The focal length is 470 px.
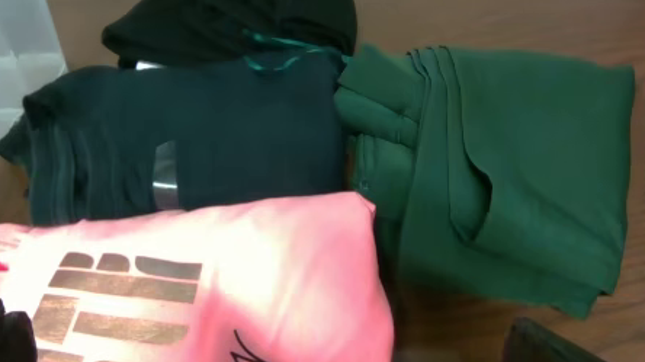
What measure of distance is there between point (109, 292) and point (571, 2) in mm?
422

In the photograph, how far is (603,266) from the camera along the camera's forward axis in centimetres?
18.6

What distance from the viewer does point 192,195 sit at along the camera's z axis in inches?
8.65

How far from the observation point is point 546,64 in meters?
0.233

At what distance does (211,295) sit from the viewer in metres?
0.164

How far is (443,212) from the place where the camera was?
0.200 m

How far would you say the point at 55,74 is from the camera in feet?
1.069

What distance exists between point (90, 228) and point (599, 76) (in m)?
0.234

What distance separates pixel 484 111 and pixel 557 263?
71 millimetres

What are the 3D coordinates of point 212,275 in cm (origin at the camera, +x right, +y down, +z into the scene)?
(-4.0, 3.4, 16.8)

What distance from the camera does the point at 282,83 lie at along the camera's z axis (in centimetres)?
24.8

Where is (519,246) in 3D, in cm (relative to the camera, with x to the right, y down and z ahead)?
(7.4, 2.5, 18.8)

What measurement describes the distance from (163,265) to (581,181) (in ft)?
0.551

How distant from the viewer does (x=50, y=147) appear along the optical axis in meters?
0.234

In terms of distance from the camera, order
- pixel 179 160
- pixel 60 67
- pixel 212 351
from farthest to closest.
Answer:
pixel 60 67, pixel 179 160, pixel 212 351

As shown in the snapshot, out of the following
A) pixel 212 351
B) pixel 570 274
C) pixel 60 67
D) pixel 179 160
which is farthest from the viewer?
pixel 60 67

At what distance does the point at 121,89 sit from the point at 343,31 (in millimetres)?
144

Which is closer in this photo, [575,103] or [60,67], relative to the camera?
[575,103]

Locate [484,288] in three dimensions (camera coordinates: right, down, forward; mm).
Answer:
(67, 45, 205)

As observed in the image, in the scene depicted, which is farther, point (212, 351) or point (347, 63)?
point (347, 63)

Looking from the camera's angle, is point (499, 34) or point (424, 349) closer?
point (424, 349)

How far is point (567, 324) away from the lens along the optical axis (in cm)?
23.0

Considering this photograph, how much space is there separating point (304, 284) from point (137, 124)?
0.134 m
